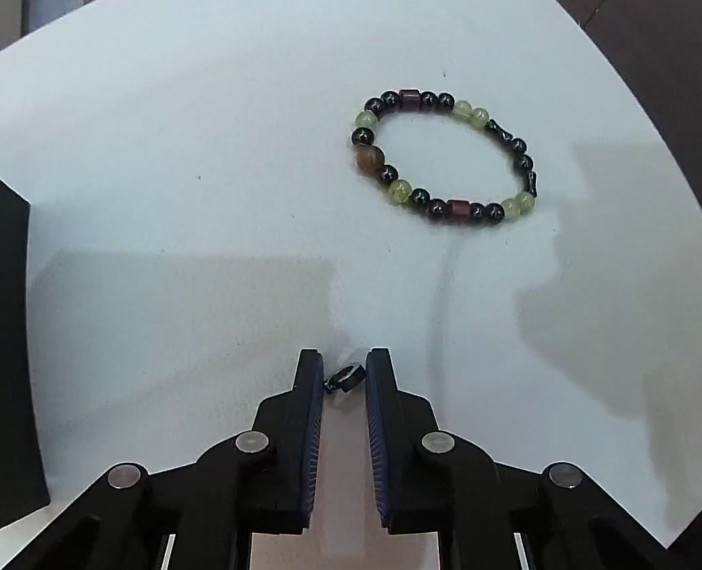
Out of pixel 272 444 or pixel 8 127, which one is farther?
pixel 8 127

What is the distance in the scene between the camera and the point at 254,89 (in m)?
0.147

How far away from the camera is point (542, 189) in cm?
15.2

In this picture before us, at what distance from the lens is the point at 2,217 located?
10.6 cm

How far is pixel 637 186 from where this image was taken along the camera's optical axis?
0.158 metres

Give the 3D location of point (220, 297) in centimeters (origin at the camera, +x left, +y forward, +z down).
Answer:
(4.2, 13.0, 0.4)

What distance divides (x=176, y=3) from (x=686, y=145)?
0.592 metres

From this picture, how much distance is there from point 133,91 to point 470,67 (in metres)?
0.145

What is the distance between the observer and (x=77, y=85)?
13.9 cm

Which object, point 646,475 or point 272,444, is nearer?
point 272,444

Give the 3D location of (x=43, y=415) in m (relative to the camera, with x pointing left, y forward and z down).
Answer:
(0.107, 0.113, 0.048)

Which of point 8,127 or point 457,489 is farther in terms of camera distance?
point 8,127

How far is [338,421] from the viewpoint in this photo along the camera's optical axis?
0.127 metres

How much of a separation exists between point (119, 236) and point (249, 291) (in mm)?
52

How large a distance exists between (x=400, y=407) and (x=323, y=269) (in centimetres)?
5.7

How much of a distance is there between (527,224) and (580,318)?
0.042m

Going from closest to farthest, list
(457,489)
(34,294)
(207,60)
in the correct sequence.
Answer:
(457,489) < (34,294) < (207,60)

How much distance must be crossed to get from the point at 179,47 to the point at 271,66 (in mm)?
44

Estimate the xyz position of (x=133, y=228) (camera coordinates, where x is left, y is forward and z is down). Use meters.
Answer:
(0.076, 0.131, -0.019)

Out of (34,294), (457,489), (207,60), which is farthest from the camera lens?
(207,60)

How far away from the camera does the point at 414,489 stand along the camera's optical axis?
0.073 m

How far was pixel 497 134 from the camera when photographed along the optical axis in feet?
0.496

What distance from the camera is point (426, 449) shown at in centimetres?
7.9
